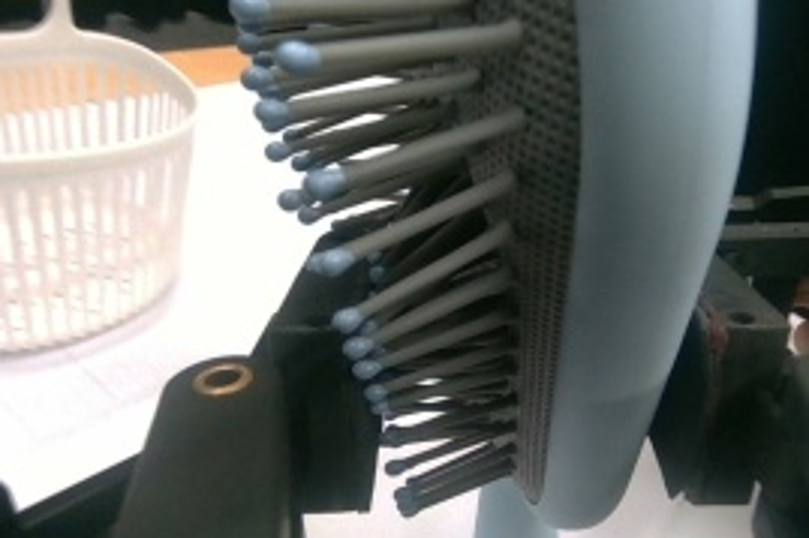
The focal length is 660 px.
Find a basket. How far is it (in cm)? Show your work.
Location: (10, 133)
Edges: (13, 34), (13, 350)
Span in the image = 350 − 34 = 316 px
Real span ≈ 13.2 cm
Distance from the camera = focal length × real span / span in the image = 660 × 13.2 / 316 = 27.6 cm
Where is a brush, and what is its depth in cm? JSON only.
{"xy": [503, 106], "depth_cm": 7.2}
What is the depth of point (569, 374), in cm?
8.2
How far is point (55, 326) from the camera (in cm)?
26.6
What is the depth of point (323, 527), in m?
0.253
